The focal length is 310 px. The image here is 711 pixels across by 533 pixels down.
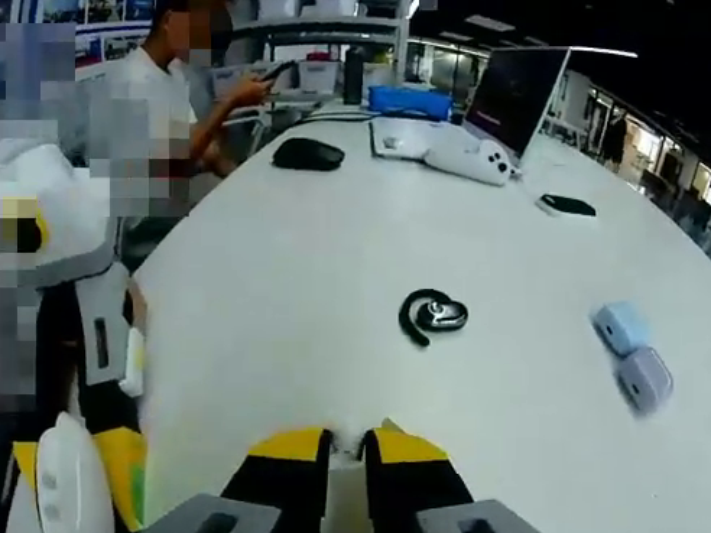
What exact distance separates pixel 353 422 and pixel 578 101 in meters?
6.297

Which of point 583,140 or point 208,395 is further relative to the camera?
point 583,140

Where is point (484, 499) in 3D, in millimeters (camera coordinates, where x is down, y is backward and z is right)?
(104, -99, 59)

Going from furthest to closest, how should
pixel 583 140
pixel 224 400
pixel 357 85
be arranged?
pixel 583 140 → pixel 357 85 → pixel 224 400

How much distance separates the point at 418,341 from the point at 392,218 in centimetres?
15.1

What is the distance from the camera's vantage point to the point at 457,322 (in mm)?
178

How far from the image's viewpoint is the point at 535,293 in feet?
0.713

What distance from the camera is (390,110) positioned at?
88.1 cm

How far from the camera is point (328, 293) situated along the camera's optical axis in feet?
0.668

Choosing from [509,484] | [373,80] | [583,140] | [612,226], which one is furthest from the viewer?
[583,140]

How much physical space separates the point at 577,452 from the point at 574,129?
6.137m

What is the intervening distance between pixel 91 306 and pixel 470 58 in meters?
6.452

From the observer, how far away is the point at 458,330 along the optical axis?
18.4 centimetres

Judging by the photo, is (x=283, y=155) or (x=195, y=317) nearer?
(x=195, y=317)

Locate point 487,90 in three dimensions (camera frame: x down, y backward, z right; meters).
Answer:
(-0.416, -0.579, 0.307)

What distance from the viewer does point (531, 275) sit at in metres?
0.237

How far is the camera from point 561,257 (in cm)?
26.7

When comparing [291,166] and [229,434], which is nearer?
[229,434]

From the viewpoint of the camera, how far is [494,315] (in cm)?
19.6

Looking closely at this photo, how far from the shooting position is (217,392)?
5.42 inches

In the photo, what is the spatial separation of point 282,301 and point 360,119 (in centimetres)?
67.3

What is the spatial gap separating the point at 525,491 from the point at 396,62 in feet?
6.797

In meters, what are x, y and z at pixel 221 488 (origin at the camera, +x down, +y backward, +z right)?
(0.096, -0.098, -0.059)
